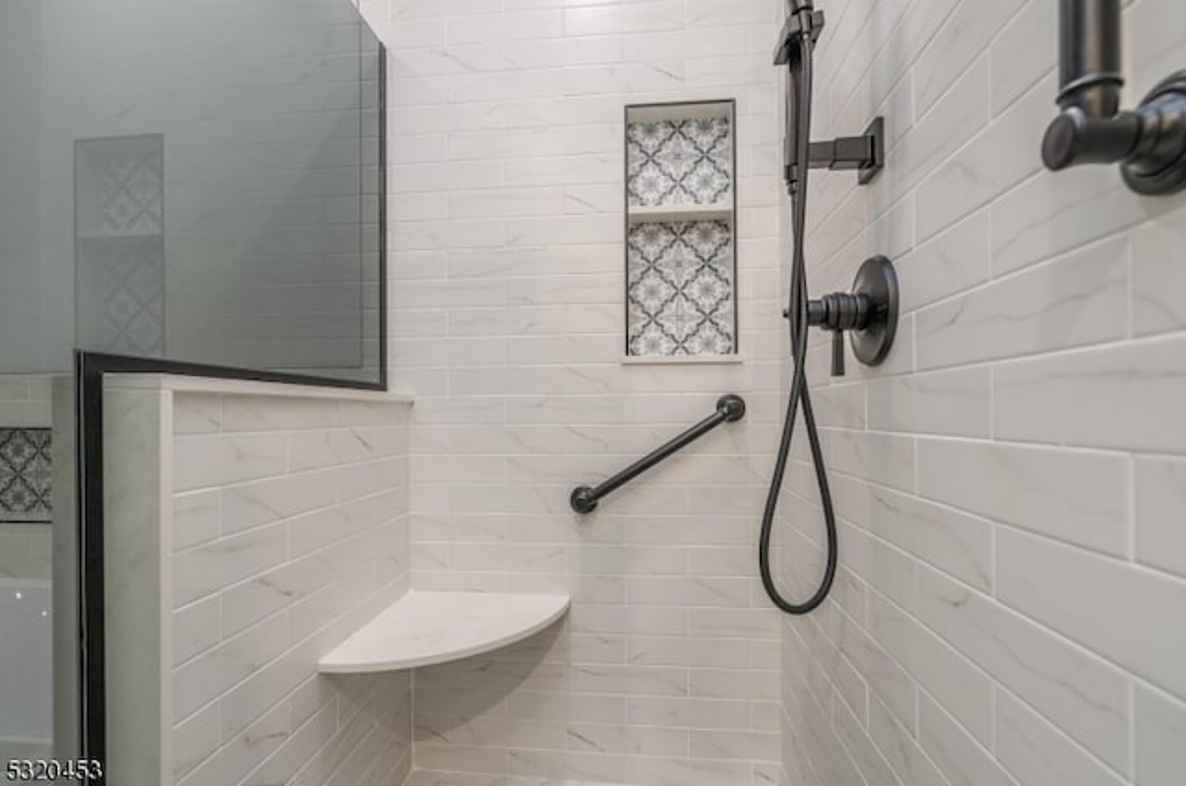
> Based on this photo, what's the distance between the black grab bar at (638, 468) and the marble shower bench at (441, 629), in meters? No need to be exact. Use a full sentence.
A string stretched from the black grab bar at (638, 468) to the marble shower bench at (441, 629) would measure 0.6 meters.
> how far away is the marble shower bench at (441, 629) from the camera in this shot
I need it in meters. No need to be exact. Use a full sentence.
From the lens, the marble shower bench at (441, 629) is about 1.6 meters away.
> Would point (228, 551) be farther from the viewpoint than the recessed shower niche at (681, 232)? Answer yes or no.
No
